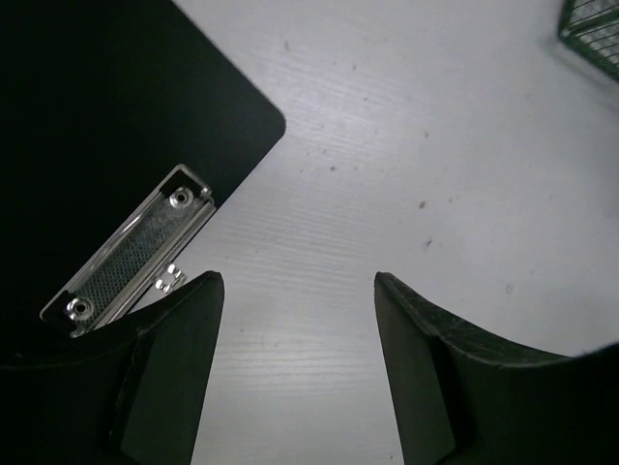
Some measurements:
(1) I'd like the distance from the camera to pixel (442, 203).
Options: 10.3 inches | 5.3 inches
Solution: 10.3 inches
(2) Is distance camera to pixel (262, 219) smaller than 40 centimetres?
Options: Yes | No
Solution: Yes
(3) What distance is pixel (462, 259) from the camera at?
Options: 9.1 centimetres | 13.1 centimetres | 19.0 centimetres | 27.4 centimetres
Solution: 27.4 centimetres
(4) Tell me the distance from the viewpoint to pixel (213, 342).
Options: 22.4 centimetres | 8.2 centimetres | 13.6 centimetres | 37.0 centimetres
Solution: 13.6 centimetres
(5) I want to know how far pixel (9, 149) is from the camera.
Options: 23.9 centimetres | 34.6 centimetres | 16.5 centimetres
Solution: 16.5 centimetres
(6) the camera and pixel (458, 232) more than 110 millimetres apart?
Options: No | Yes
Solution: Yes
